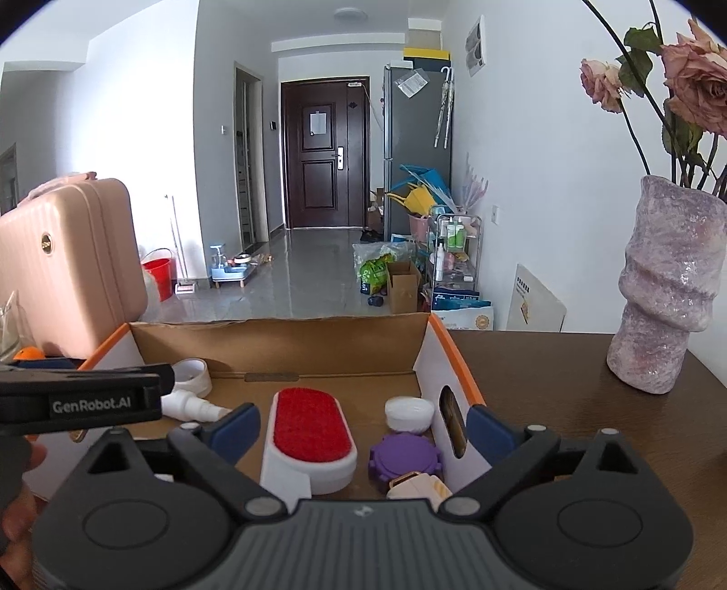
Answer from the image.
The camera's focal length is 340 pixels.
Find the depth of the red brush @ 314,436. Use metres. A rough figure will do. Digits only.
0.20
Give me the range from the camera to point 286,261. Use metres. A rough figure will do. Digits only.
3.25
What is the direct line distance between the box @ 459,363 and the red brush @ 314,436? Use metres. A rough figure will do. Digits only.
0.12
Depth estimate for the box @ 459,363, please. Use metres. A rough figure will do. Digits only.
0.24
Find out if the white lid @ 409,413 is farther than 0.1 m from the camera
yes
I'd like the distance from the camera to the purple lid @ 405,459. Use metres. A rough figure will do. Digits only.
0.23
